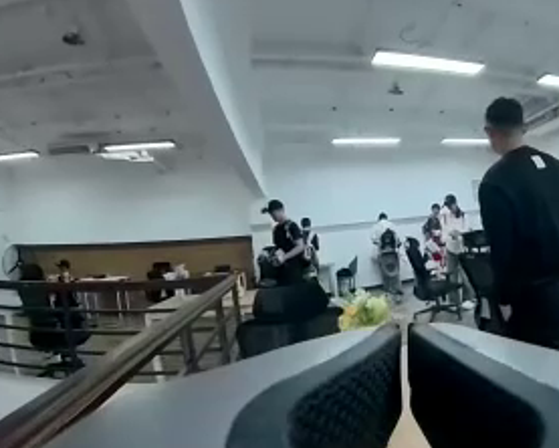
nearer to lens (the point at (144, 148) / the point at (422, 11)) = the point at (422, 11)
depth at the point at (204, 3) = 1.3 m
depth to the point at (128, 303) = 5.4 m
